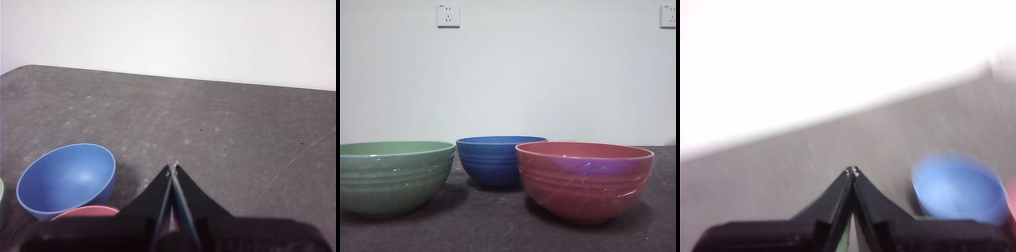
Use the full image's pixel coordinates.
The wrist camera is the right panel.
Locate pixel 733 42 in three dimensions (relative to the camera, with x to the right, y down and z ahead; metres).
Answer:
(-0.338, -0.240, 0.683)

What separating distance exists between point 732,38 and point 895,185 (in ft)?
1.956

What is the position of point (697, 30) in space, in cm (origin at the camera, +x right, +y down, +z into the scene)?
(-41.3, -25.8, 63.9)

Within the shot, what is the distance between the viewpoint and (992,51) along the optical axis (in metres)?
1.031

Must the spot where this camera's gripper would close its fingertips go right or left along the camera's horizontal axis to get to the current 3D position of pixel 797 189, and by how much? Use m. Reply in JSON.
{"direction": "left", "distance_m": 0.127}

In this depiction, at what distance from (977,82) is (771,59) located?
792 mm

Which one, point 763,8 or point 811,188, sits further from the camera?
point 763,8

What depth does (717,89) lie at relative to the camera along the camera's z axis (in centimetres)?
72.5

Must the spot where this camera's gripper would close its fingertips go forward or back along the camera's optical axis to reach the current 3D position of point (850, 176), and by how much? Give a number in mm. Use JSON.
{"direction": "back", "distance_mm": 18}

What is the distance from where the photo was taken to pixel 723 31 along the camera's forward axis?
26.10 inches

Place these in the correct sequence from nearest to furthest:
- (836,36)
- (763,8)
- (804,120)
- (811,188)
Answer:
1. (811,188)
2. (763,8)
3. (836,36)
4. (804,120)

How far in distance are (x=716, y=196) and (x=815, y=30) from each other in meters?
0.541

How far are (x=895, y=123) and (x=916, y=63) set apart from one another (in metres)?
0.303

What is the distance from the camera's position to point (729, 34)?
671 mm

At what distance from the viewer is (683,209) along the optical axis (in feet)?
1.790

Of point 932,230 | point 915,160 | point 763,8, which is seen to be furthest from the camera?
point 763,8

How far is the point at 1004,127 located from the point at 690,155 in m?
0.957

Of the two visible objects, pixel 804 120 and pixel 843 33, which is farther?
pixel 804 120

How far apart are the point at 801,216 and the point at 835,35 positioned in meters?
0.770

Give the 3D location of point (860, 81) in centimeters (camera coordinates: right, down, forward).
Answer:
(3.3, -16.8, 88.0)

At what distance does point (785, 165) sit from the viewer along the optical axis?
0.647 meters

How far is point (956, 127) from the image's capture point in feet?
2.338

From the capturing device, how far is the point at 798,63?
2.548 ft

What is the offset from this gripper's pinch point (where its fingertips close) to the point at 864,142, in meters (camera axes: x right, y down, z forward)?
(0.037, 0.021, 0.570)

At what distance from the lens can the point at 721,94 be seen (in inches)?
28.94

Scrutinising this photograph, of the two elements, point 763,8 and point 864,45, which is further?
point 864,45

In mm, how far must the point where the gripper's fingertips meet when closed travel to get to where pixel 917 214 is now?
384
